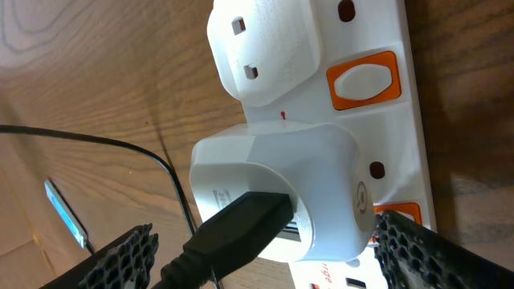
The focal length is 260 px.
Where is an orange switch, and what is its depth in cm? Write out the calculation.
Position in the image: (382, 60)
Opposite edges: (359, 59), (369, 103)
Apparent span = √((369 − 359)² + (103 − 59)²) = 45 px
Actual span ≈ 1.5 cm
Distance from the camera = focal length × actual span / apparent span = 260 × 1.5 / 45 = 8.7 cm
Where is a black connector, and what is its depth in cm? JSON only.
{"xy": [233, 237], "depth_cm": 6.0}
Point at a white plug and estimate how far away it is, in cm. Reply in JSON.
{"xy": [263, 34], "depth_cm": 9.8}
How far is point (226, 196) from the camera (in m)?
0.093
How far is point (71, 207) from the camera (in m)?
0.482
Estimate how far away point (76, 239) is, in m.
0.522
